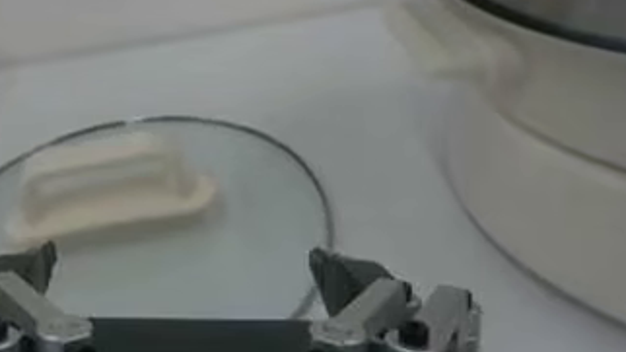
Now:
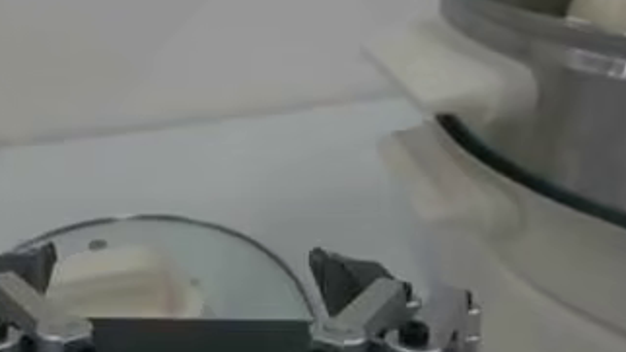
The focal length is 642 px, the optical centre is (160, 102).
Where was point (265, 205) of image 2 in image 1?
[275, 104]
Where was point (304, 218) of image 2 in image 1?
[316, 120]
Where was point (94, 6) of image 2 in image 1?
out of view
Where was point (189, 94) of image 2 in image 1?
[198, 6]
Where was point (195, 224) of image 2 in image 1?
[206, 123]
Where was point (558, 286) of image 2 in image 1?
[564, 133]
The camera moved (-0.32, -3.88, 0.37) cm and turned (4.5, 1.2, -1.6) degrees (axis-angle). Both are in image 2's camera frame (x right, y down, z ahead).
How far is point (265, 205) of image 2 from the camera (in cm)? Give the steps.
Same point in image 1: (275, 104)
Lens distortion: small
With the camera's turn undone = (275, 104) rotated by (-4.5, -1.2, 1.6) degrees = (261, 157)
Parallax in y = 157 - 205 = -48 px
Pixels from centre = 157 - 102 = 55 px
Depth = (focal length * move down - pixels from centre * move ahead) / parallax = (642 * (-3.88) - 55 * 0.37) / (-48) = (-2490.96 - 20.35) / (-48) = -2511.31 / (-48) = 52.3 cm
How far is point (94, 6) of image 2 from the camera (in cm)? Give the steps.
Same point in image 1: out of view, so can't triangulate
Depth ≈ 65.5 cm
